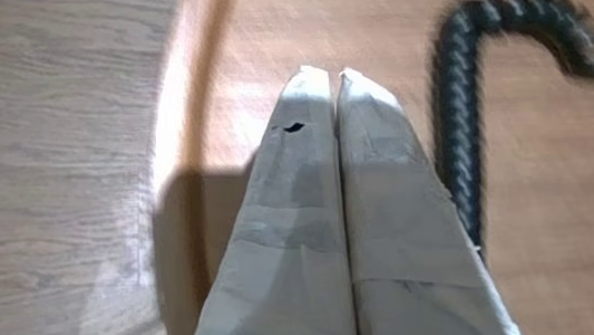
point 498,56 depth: 25.1 cm.
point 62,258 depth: 82.7 cm.
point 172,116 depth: 23.9 cm.
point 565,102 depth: 25.4 cm.
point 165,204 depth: 23.8 cm.
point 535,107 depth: 25.3 cm.
